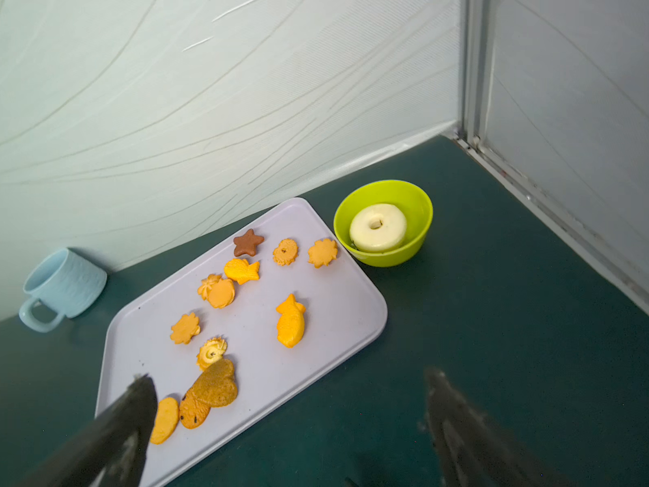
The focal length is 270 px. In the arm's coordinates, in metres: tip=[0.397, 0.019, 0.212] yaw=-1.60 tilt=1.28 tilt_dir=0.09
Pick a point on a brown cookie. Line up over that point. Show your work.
Brown cookie: pixel (195, 411)
Where the gripper would land: (382, 478)
Offset right in the picture ≈ -0.196 m
Offset up in the picture ≈ 0.061 m
Picture right, in the arm's axes = (cos(yaw), sin(yaw)) = (cos(-1.60), sin(-1.60)) = (-0.029, -1.000)
Picture up, in the arm's axes = (-sin(yaw), cos(yaw)) = (1.000, -0.029)
Move = offset right × picture right + offset up × picture up = -0.196 × (-0.029, -1.000) + 0.061 × (1.000, -0.029) = (0.067, 0.194) m
Goal = tip + move = (0.397, 0.019) + (0.067, 0.194) = (0.464, 0.213) m
Length of the move = √(0.067² + 0.194²) = 0.205 m
Lined up already (within 0.02 m)? 0.205 ≥ 0.02, so no
